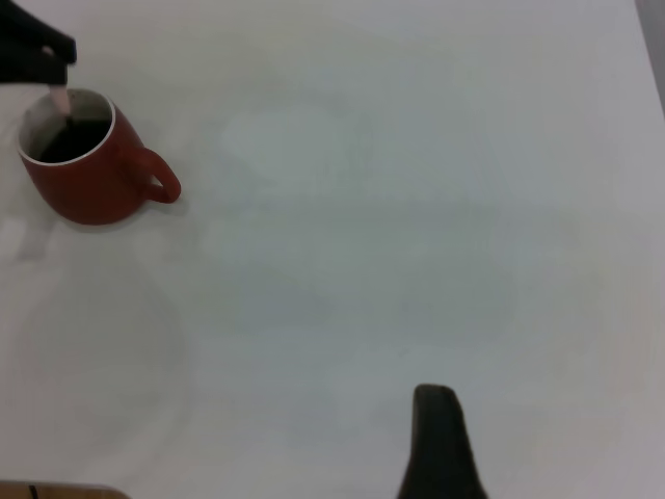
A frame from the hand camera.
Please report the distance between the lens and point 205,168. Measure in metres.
Somewhere near 0.600 m.

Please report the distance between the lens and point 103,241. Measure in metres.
Somewhere near 0.564 m.

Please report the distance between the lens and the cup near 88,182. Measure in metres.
Somewhere near 0.516 m.

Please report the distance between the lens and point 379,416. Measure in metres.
Somewhere near 0.484 m.

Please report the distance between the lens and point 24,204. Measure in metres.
Somewhere near 0.586 m.

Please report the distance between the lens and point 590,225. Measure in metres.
Somewhere near 0.562 m.

